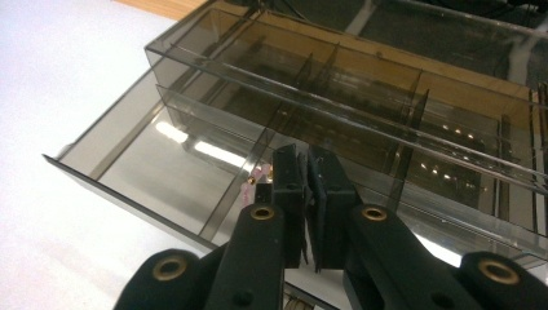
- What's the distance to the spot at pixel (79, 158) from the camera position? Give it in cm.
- 13.3 cm.
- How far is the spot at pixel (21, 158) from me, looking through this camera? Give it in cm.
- 23.5 cm.
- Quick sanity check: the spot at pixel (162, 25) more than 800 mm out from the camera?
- No.
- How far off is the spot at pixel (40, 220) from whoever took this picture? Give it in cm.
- 20.5 cm.
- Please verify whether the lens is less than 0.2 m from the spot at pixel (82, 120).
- No.
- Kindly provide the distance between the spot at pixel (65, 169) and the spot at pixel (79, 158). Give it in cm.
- 1.3 cm.
